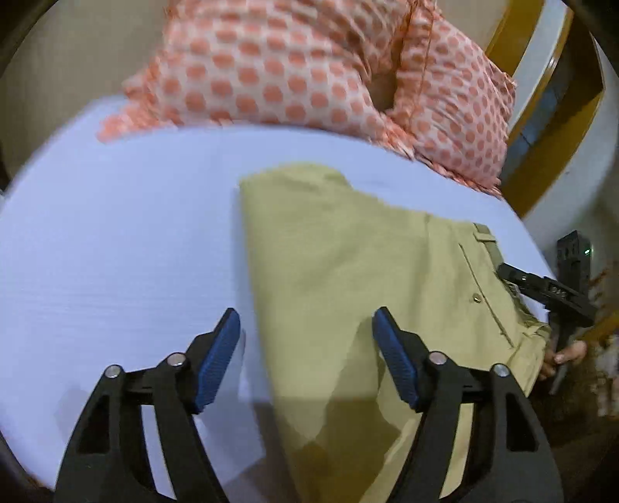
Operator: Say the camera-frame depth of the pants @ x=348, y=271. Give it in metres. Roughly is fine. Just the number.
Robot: 0.15
